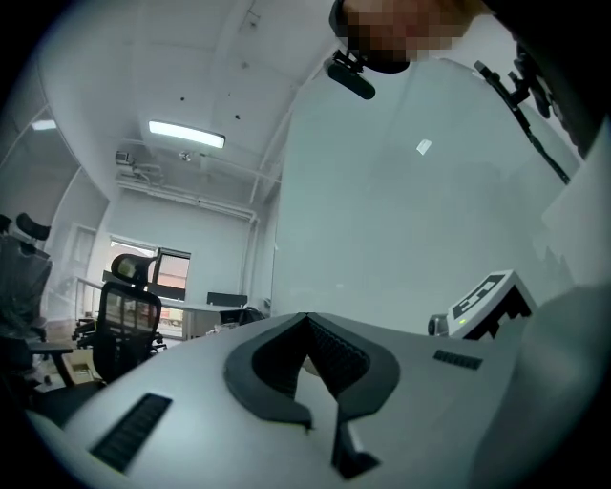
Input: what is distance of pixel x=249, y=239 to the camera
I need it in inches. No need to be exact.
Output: 131 inches
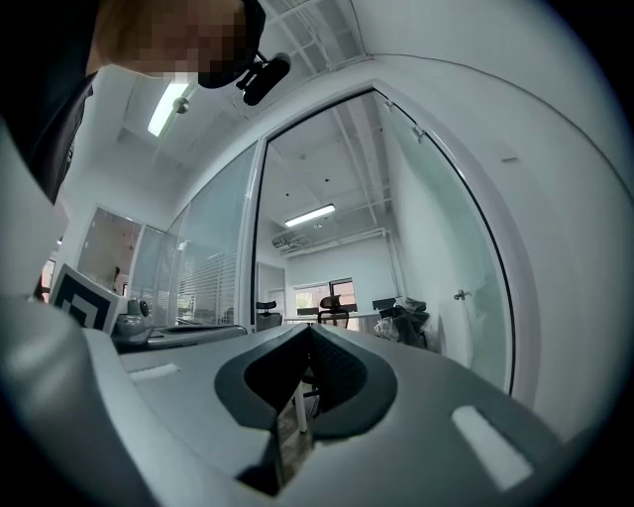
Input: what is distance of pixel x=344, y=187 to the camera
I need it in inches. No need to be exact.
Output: 136 inches
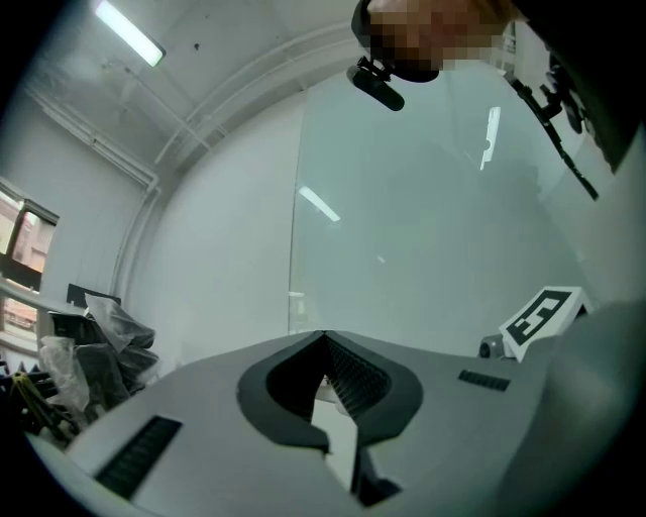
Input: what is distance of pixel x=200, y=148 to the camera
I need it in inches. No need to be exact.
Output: 73 inches
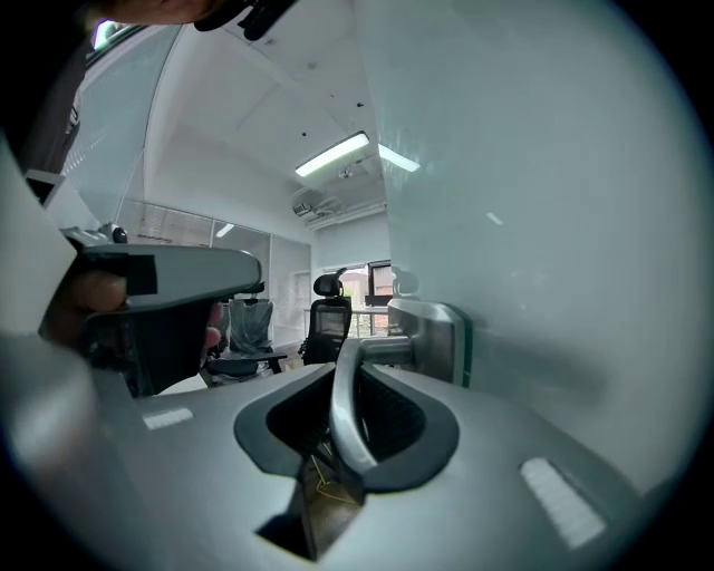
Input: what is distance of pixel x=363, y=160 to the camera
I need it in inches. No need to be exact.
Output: 88 inches
